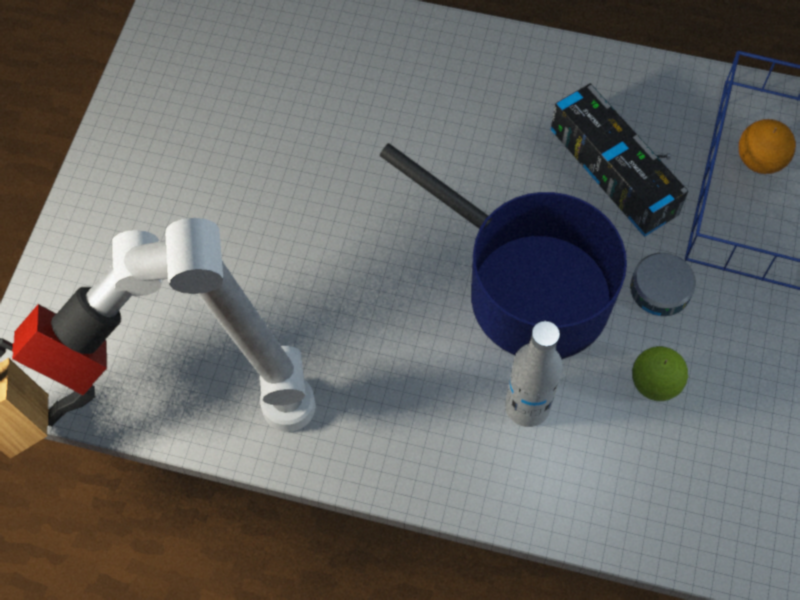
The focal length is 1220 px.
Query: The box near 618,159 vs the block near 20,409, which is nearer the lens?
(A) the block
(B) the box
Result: (A) the block
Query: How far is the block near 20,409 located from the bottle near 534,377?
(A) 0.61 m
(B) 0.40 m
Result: (A) 0.61 m
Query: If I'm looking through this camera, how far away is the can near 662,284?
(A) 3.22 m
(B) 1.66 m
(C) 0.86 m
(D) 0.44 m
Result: (B) 1.66 m
